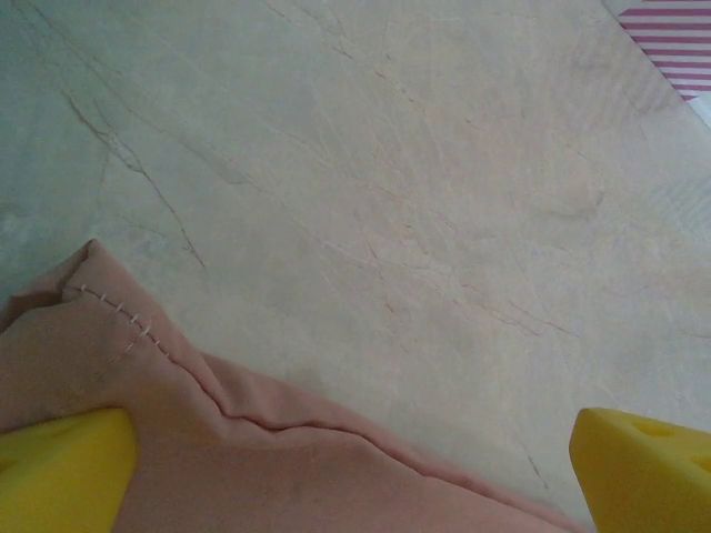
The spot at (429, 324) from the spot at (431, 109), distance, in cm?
Just about 8.1 cm.
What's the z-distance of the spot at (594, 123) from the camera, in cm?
I'd estimate 22.6 cm.
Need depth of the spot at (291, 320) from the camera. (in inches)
Looks like 4.9 in.
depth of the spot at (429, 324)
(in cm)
Roughly 15.1 cm.
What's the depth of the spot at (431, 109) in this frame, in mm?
I'd estimate 165 mm.
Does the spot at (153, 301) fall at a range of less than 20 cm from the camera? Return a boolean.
true
